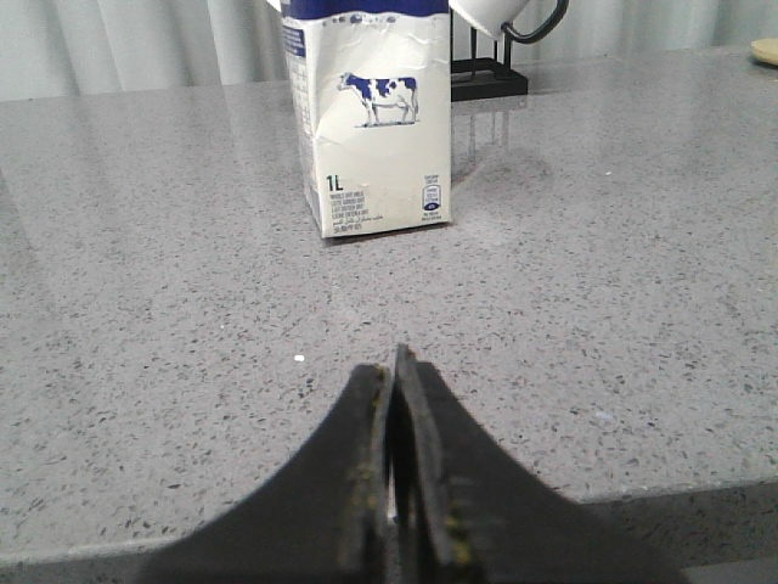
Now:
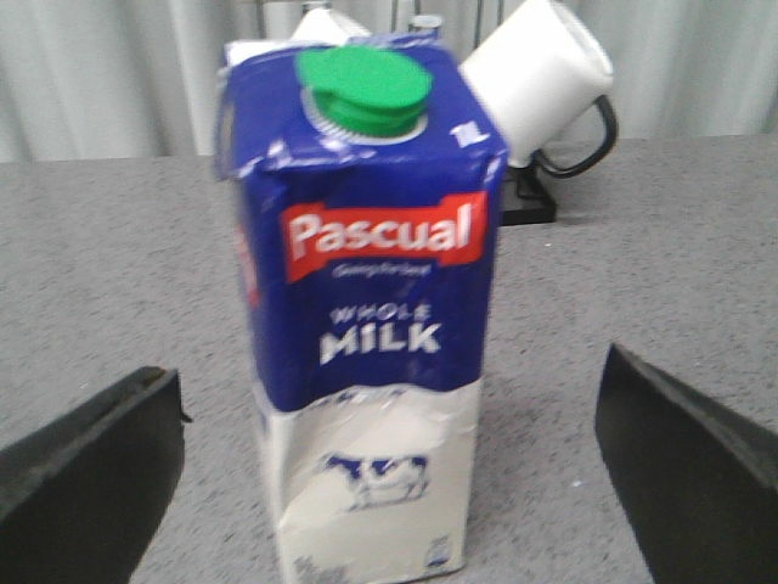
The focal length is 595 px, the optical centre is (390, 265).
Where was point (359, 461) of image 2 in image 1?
[368, 80]
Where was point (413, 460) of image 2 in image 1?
[406, 82]
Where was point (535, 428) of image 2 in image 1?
[508, 174]
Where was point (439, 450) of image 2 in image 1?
[423, 76]
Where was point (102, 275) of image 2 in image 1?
[154, 138]
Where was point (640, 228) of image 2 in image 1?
[598, 91]
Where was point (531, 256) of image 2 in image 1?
[508, 109]
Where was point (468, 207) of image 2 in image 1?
out of view
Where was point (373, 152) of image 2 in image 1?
out of view
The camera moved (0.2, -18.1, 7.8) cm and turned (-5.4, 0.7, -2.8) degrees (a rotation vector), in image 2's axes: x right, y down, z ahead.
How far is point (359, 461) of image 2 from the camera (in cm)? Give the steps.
Same point in image 1: (368, 80)
Lens distortion: small
Corrected for the turn = (368, 80) rotated by (5.4, -0.7, 2.8) degrees = (371, 15)
Disparity in y = 15 − 461 = -446 px
Pixels from centre = 15 − 265 = -250 px
Depth = (focal length × move down − pixels from centre × move ahead) ÷ disparity = (595 × (-18.1) − (-250) × 7.8) ÷ (-446) = (-10769.5 − (-1950)) ÷ (-446) = -8819.5 ÷ (-446) = 19.8 cm
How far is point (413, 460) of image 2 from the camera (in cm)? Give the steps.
Same point in image 1: (406, 82)
Lens distortion: small
Corrected for the turn = (406, 82) rotated by (5.4, -0.7, 2.8) degrees = (410, 20)
Disparity in y = 20 − 460 = -440 px
Pixels from centre = 20 − 265 = -245 px
Depth = (focal length × move down − pixels from centre × move ahead) ÷ disparity = (595 × (-18.1) − (-245) × 7.8) ÷ (-440) = (-10769.5 − (-1911)) ÷ (-440) = -8858.5 ÷ (-440) = 20.1 cm
